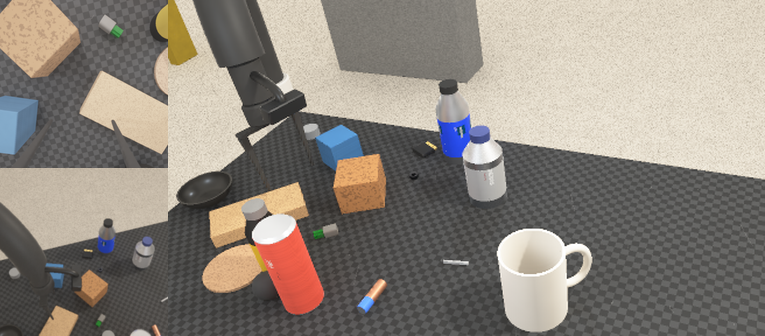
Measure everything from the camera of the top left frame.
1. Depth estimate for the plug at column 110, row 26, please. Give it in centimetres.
Looks like 15.2cm.
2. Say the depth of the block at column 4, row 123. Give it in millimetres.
Approximately 129mm.
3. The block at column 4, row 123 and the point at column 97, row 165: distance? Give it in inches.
Close to 6.6in.
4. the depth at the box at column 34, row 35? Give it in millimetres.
Close to 117mm.
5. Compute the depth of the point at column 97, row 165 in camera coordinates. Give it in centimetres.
19.2cm or so.
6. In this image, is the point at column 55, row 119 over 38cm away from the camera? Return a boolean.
False
